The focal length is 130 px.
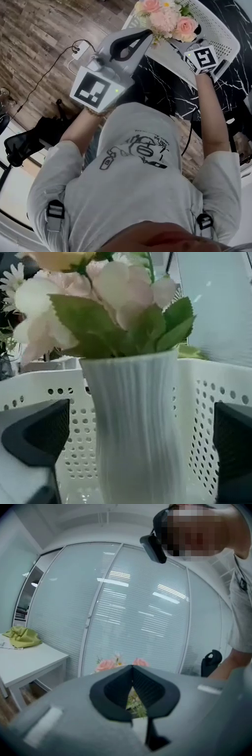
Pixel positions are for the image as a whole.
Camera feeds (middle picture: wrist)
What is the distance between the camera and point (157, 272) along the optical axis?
2.010m

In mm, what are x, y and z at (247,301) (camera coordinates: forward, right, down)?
(382, 549, -313)

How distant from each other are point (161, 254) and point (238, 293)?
2500 mm

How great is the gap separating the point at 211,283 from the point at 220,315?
258 mm

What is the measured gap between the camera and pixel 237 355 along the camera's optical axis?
55.9 centimetres

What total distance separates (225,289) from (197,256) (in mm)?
519

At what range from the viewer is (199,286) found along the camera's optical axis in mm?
802

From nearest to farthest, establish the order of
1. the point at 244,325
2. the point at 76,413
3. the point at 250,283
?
the point at 76,413, the point at 250,283, the point at 244,325

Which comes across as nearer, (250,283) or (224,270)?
(250,283)

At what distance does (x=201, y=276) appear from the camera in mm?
724

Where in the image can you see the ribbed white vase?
[129,408]

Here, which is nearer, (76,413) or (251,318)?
(76,413)

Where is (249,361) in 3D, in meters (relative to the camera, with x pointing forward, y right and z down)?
(0.469, 0.576, -0.044)

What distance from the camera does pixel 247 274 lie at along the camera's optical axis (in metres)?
0.309

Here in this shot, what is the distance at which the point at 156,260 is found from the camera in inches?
76.05

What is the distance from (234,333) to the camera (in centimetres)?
54.8

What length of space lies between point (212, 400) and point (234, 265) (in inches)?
28.78

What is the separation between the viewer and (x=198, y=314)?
3.092ft
